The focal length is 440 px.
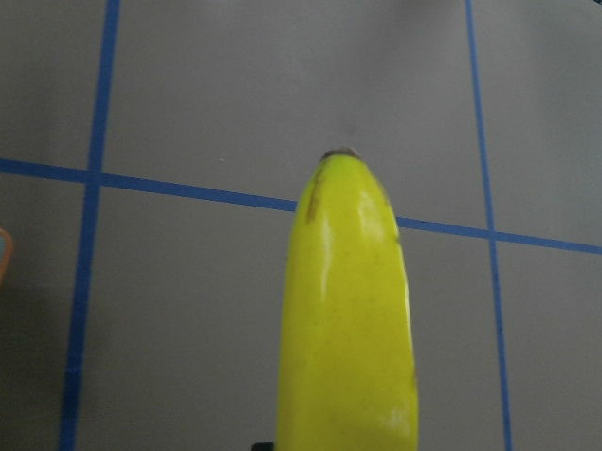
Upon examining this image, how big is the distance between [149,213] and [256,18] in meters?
0.215

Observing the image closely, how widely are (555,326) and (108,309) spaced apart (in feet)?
1.552

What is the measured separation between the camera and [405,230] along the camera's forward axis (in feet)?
1.451

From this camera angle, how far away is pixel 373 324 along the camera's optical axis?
121mm

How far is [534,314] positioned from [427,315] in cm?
15.2

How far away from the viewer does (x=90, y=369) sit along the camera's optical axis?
306 millimetres

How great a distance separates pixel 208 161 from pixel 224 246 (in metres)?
0.073

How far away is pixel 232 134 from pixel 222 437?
0.809 feet

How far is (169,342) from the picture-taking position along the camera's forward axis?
331mm

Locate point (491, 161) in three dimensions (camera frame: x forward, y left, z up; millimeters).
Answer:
(513, -222, 75)

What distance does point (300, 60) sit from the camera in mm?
429

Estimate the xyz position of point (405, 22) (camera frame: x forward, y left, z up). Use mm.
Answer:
(498, -118, 230)

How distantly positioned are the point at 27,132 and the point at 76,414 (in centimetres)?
20.3

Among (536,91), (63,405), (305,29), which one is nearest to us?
(63,405)

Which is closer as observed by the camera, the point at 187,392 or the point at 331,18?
the point at 187,392

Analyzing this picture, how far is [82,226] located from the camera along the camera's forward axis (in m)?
0.321

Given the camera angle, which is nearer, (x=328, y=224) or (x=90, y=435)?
(x=328, y=224)

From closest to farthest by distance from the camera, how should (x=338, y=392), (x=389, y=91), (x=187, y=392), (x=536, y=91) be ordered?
(x=338, y=392)
(x=187, y=392)
(x=389, y=91)
(x=536, y=91)

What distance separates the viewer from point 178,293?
0.341 metres

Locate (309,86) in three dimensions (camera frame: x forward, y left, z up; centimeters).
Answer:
(42.7, -0.8, 13.5)

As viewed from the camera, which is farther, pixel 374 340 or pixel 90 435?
pixel 90 435

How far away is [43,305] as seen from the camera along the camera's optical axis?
0.991ft

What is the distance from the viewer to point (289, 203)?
395 mm
